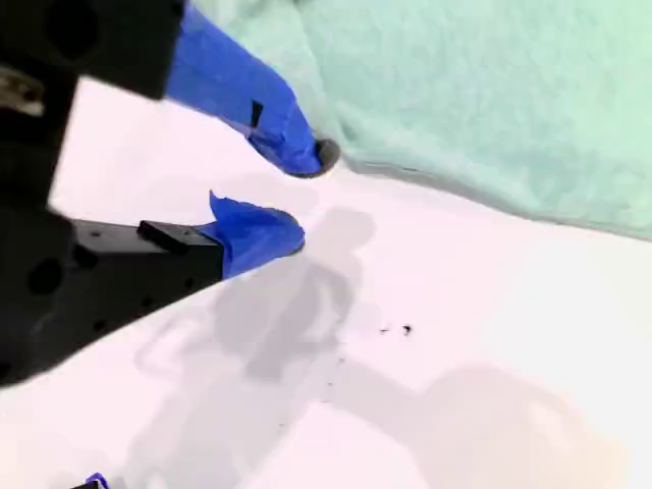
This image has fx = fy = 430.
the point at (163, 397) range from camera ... 18.3 centimetres
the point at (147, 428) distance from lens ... 18.2 centimetres
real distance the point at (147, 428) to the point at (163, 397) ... 1.5 centimetres
